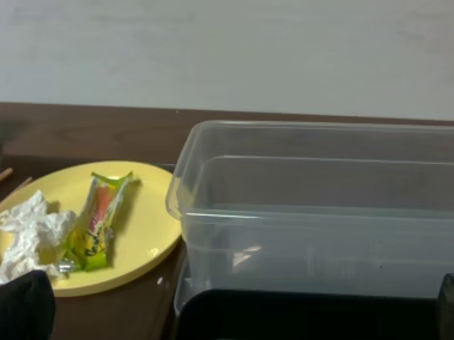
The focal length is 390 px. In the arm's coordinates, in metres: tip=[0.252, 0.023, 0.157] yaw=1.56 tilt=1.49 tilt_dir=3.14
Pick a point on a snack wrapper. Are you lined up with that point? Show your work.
Snack wrapper: at (90, 237)
Spot straight below the gripper: below the image
Offset right in the image ~ -0.138 m
Offset up in the image ~ 0.197 m
Image right, in the arm's axes = (cos(yaw), sin(yaw)) = (cos(1.56), sin(1.56)) = (0.011, 1.000)
Image up, in the arm's axes = (-sin(yaw), cos(yaw)) = (-1.000, 0.011)
Move = offset right * image right + offset up * image up = -0.138 * (0.011, 1.000) + 0.197 * (-1.000, 0.011) = (-0.199, -0.136) m
Goal = tip + move = (0.252, 0.023) + (-0.199, -0.136) = (0.053, -0.113) m
Distance to move = sqrt((-0.199)**2 + (-0.136)**2) = 0.241 m
Lined up (within 0.02 m)? 0.241 >= 0.02, so no
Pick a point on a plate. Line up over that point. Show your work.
Plate: at (145, 226)
Spot straight below the gripper: below the image
Offset right in the image ~ -0.096 m
Offset up in the image ~ 0.224 m
Image right, in the arm's axes = (cos(yaw), sin(yaw)) = (cos(1.56), sin(1.56)) = (0.011, 1.000)
Image up, in the arm's axes = (-sin(yaw), cos(yaw)) = (-1.000, 0.011)
Move = offset right * image right + offset up * image up = -0.096 * (0.011, 1.000) + 0.224 * (-1.000, 0.011) = (-0.225, -0.094) m
Goal = tip + move = (0.252, 0.023) + (-0.225, -0.094) = (0.027, -0.071) m
Distance to move = sqrt((-0.225)**2 + (-0.094)**2) = 0.244 m
Lined up before the move (within 0.02 m)? 0.244 >= 0.02, so no
